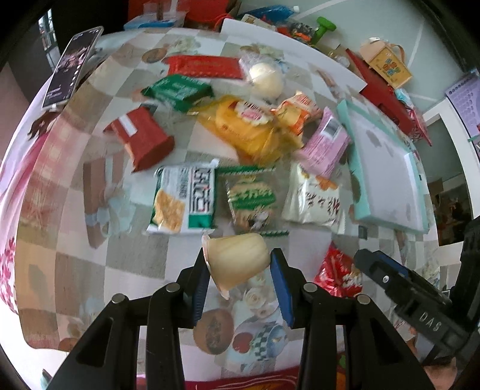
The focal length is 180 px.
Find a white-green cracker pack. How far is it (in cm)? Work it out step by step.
Pixel: (183, 199)
Edge pixels: (154, 194), (215, 198)
Span in the image = √((215 − 154)² + (198 − 194)²) = 61 px
Physical span ≈ 5.2 cm
Distance = focal length × physical span / span in the image = 180 × 5.2 / 61 = 15.3 cm
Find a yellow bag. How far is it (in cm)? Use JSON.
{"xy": [248, 125], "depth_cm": 16.8}
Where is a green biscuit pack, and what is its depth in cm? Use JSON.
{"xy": [252, 199], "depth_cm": 17.2}
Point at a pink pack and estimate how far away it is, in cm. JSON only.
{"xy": [324, 142], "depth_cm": 20.1}
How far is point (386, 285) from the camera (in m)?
0.101
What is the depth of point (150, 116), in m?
0.158
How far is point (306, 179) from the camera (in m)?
0.193
